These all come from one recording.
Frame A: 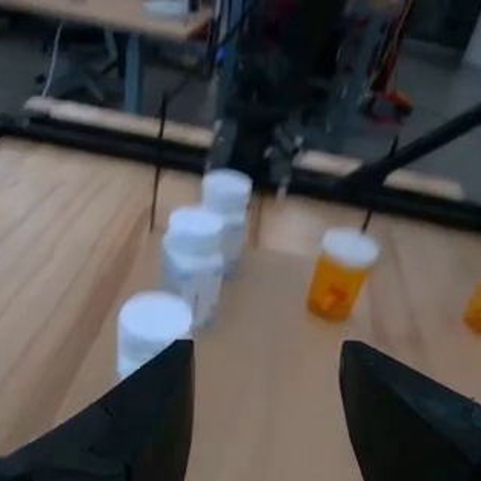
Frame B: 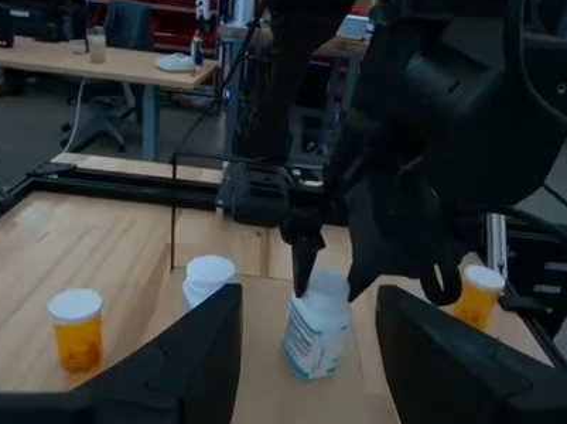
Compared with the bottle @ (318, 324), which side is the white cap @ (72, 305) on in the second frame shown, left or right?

left

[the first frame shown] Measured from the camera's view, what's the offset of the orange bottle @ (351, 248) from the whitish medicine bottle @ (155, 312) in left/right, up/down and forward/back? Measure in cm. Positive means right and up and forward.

(13.8, 4.4, 12.8)

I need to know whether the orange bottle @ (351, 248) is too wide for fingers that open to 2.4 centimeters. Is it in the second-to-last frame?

yes

